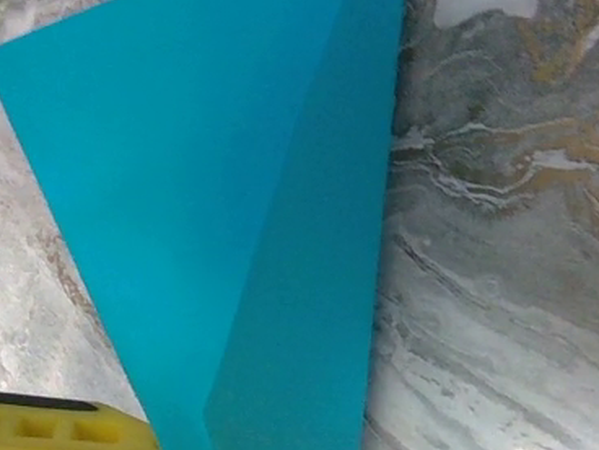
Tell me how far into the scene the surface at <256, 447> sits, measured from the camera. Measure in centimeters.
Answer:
10.9 cm
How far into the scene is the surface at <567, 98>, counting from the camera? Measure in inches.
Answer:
4.4 in
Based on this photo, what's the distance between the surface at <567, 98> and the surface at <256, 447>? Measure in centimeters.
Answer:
8.2 cm
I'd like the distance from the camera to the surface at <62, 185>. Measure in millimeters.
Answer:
120 mm
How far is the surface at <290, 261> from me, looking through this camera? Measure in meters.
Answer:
0.110 m
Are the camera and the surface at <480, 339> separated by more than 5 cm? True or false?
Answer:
true
